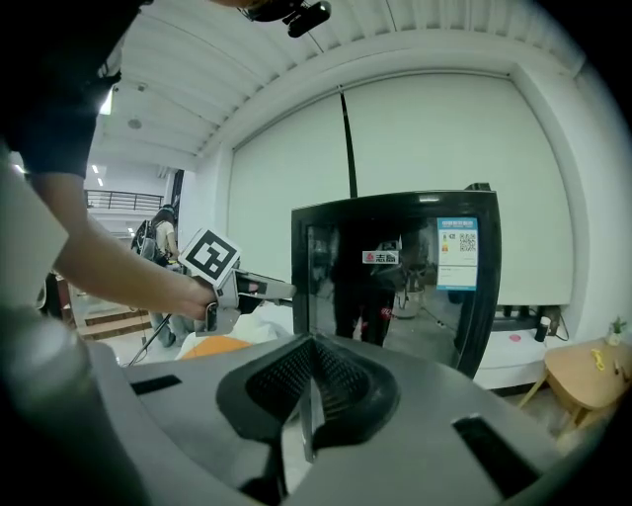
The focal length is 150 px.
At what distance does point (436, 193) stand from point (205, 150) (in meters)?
2.967

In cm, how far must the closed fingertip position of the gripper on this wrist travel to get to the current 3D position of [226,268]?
14.1

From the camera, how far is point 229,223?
5.953 feet

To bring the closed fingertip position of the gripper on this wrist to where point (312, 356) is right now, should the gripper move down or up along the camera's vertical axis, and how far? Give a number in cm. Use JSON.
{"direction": "down", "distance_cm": 2.2}

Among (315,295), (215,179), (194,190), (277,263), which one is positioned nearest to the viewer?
(315,295)

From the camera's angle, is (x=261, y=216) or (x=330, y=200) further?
(x=261, y=216)

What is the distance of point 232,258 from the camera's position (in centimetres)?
19.0

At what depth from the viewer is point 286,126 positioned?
1269 millimetres

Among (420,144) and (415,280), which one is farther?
(420,144)

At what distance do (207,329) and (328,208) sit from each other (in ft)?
0.916

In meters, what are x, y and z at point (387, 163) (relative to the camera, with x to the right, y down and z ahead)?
(0.504, -0.654, 0.890)

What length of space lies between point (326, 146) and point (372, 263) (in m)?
1.277

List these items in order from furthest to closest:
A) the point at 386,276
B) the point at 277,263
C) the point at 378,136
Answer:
the point at 277,263, the point at 378,136, the point at 386,276

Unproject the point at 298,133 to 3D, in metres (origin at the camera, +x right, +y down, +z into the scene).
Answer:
(-0.166, -1.192, 1.206)

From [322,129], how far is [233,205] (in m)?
1.388

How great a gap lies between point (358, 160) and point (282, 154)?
0.788 meters

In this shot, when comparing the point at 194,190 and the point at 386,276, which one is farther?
the point at 194,190

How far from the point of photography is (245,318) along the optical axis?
1.183m

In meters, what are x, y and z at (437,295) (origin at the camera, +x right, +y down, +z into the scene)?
(0.179, 0.056, 0.180)

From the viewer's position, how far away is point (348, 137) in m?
1.000

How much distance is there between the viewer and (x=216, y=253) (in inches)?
7.06

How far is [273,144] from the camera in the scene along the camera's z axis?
136.9 centimetres

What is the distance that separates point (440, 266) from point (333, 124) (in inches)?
56.68

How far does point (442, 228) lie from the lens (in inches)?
7.02

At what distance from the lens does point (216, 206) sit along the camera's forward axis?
1.685 meters

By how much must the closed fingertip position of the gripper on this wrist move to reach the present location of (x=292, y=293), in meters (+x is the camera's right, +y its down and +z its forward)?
(-0.035, 0.014, 0.160)

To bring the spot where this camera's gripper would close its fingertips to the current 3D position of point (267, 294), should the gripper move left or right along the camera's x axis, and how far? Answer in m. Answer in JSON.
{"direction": "left", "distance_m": 0.072}
